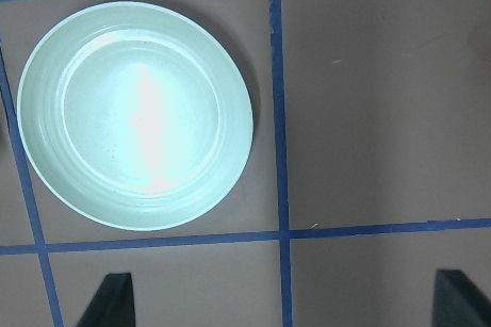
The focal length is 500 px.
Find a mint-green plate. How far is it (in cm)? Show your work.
Pixel: (135, 114)
Edge pixels: (48, 30), (219, 201)
Size in the image = sqrt((219 - 48)^2 + (201 - 30)^2) = 242 px
Physical size: about 19.8 cm
Distance = focal length * physical size / size in the image = 500 * 19.8 / 242 = 40.9 cm
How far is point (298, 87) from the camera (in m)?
0.432
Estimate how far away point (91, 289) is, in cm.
50.4
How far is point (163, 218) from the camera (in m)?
0.452
